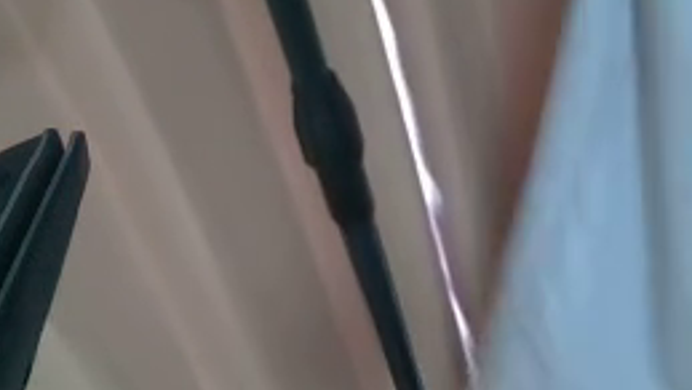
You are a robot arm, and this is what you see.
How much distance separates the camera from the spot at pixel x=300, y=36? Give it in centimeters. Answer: Somewhere near 42.7 centimeters.
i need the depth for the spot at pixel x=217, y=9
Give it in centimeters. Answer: Somewhere near 75.5 centimeters.
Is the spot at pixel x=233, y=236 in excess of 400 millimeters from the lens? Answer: Yes.
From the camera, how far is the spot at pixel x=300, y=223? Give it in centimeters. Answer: Roughly 92.7 centimeters.
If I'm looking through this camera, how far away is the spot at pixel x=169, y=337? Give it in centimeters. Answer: The spot at pixel x=169, y=337 sits about 98.0 centimeters away.
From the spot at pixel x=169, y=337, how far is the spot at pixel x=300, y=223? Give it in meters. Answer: Around 0.205 meters, point to point.
